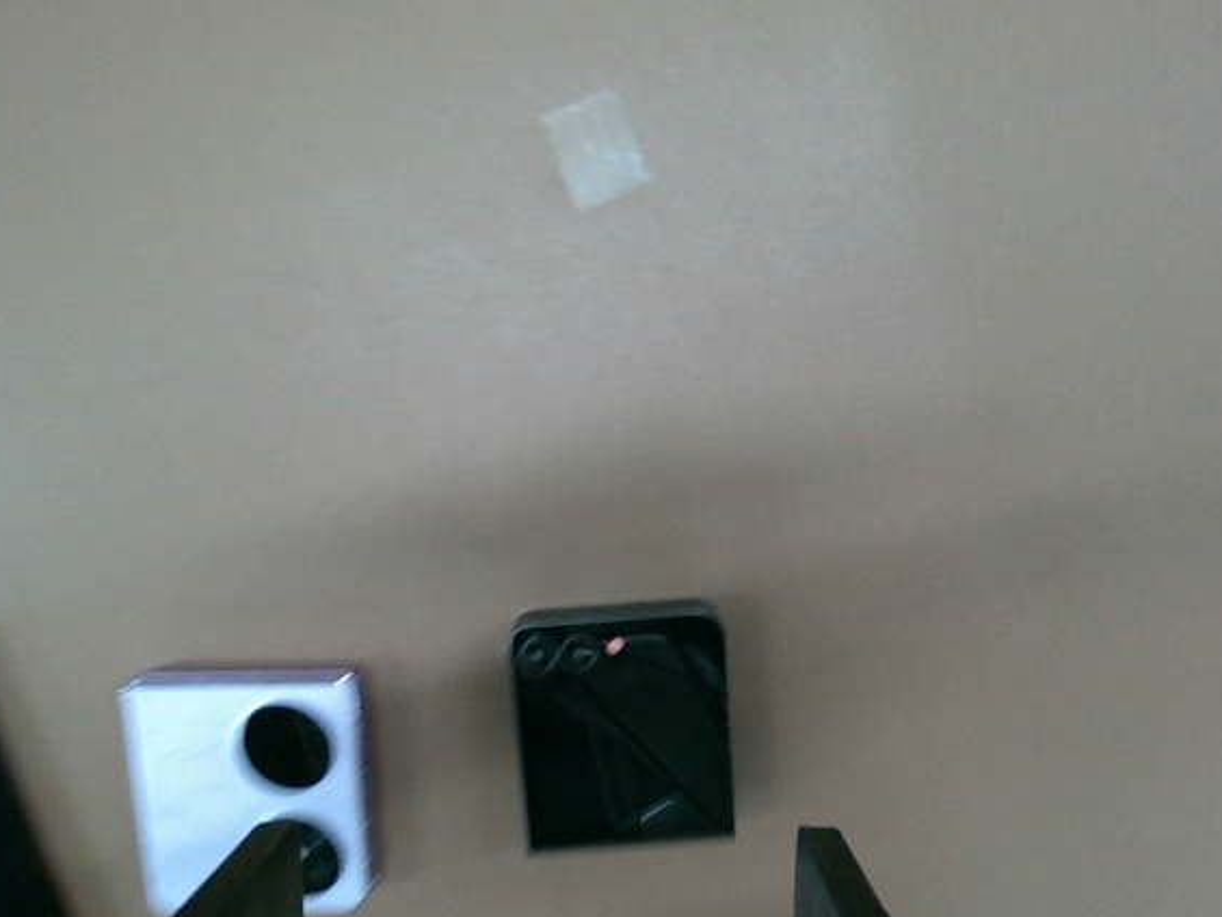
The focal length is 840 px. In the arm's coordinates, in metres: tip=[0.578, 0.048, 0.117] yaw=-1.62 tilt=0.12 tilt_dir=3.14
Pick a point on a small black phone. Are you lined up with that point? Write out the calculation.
Small black phone: pixel (623, 725)
Going straight down, the gripper lands at: (568, 656)
Offset right in the picture ≈ 0.017 m
Offset up in the picture ≈ -0.023 m
Picture right, in the arm's axes = (cos(yaw), sin(yaw)) = (cos(-1.62), sin(-1.62)) = (-0.049, -0.999)
Picture up, in the arm's axes = (-sin(yaw), cos(yaw)) = (0.999, -0.049)
Move = offset right × picture right + offset up × picture up = 0.017 × (-0.049, -0.999) + (-0.023) × (0.999, -0.049) = (-0.024, -0.016) m
Target = tip + move = (0.578, 0.048) + (-0.024, -0.016) = (0.554, 0.032) m
Length of the move = √((-0.024)² + (-0.016)²) = 0.029 m
Lined up (within 0.02 m)? 0.029 ≥ 0.02, so no
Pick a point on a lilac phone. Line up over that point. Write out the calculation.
Lilac phone: pixel (249, 781)
Going straight down, the gripper lands at: (568, 656)
Offset right in the picture ≈ -0.108 m
Offset up in the picture ≈ -0.043 m
Picture right, in the arm's axes = (cos(yaw), sin(yaw)) = (cos(-1.62), sin(-1.62)) = (-0.049, -0.999)
Picture up, in the arm's axes = (-sin(yaw), cos(yaw)) = (0.999, -0.049)
Move = offset right × picture right + offset up × picture up = -0.108 × (-0.049, -0.999) + (-0.043) × (0.999, -0.049) = (-0.038, 0.110) m
Target = tip + move = (0.578, 0.048) + (-0.038, 0.110) = (0.540, 0.158) m
Length of the move = √((-0.038)² + 0.110²) = 0.116 m
Lined up before moving (within 0.02 m)? 0.116 ≥ 0.02, so no
